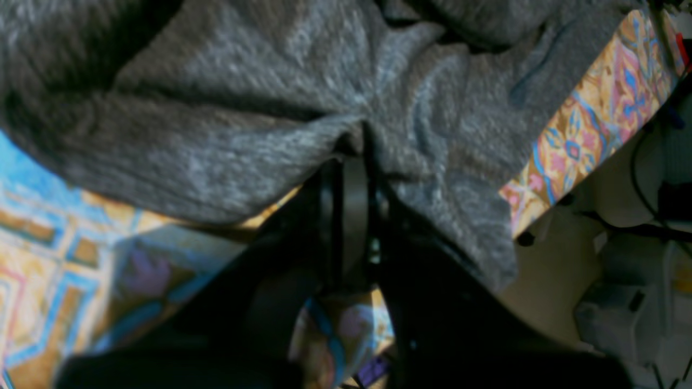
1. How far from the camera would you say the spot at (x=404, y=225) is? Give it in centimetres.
8 cm
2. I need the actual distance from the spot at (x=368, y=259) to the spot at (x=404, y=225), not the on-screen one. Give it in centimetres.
2 cm
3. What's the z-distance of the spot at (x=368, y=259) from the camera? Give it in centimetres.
9 cm
